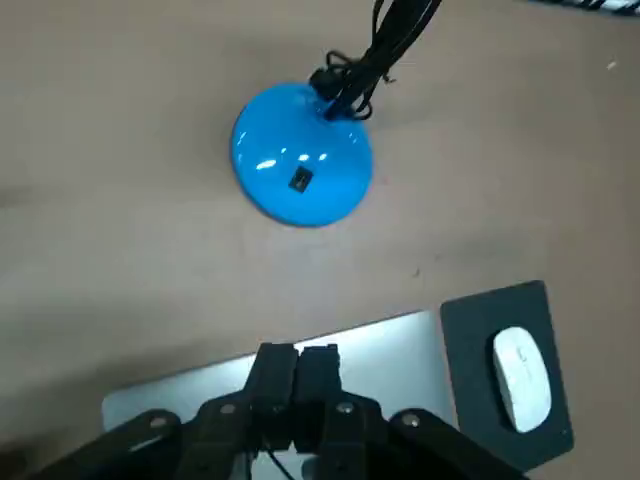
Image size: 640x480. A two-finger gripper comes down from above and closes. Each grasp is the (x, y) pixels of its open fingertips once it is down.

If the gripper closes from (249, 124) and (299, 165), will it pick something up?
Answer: No

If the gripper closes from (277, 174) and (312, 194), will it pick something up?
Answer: Yes

